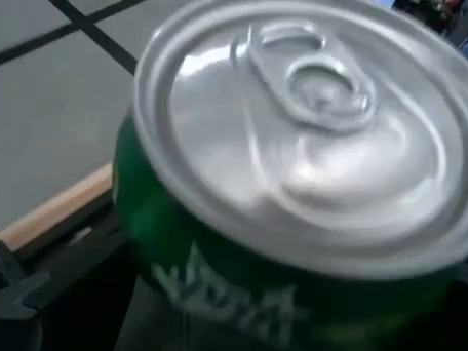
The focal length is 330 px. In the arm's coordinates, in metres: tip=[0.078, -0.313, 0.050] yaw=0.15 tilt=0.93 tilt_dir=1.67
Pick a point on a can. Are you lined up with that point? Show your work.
Can: at (315, 162)
Spot straight below the gripper: (254, 241)
Gap right in the image: about 0.005 m
Gap up in the image: about -0.005 m, ignoring height (the point only appears above the landing spot because of the viewpoint)
Image right, in the arm's axes = (cos(yaw), sin(yaw)) = (cos(0.15), sin(0.15)) = (0.989, 0.149)
Image up, in the arm's axes = (-sin(yaw), cos(yaw)) = (-0.149, 0.989)
Move = gap right * image right + gap up * image up = 0.005 * (0.989, 0.149) + (-0.005) * (-0.149, 0.989) = (0.006, -0.004) m
Target = tip + move = (0.078, -0.313) + (0.006, -0.004) = (0.084, -0.317) m
Distance to move = sqrt(0.006^2 + (-0.004)^2) = 0.007 m
Lined up (within 0.02 m)? 0.007 < 0.02, so yes
